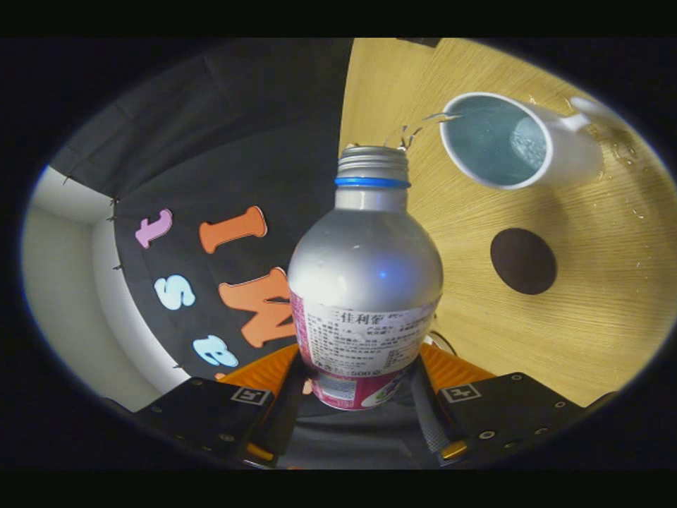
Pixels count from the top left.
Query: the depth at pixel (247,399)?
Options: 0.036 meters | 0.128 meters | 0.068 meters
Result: 0.068 meters
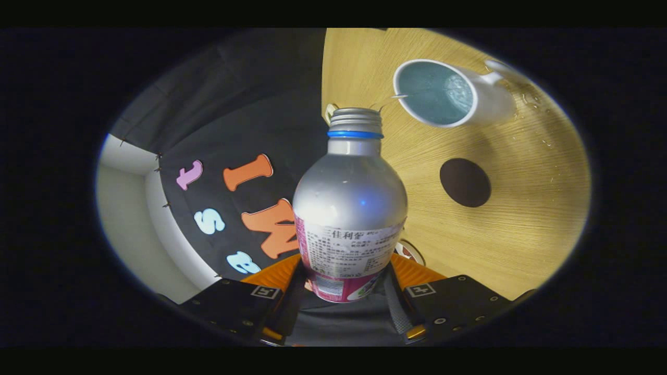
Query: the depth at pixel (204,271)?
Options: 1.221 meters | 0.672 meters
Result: 0.672 meters
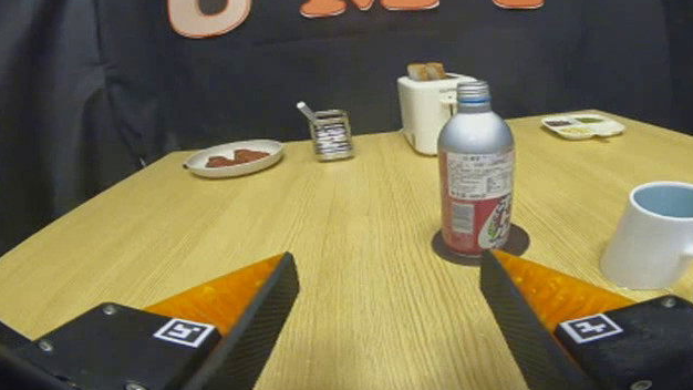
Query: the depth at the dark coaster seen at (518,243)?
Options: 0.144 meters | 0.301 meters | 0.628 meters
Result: 0.301 meters
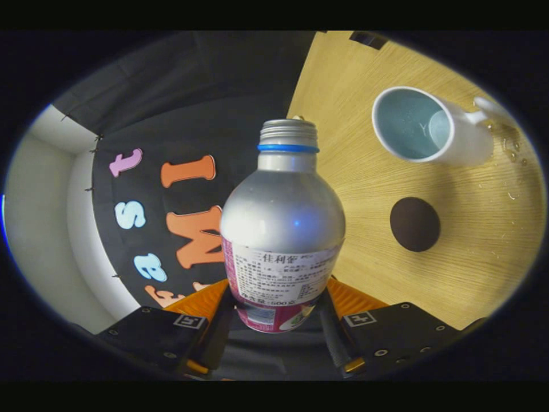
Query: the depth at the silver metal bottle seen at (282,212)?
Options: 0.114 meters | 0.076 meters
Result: 0.076 meters
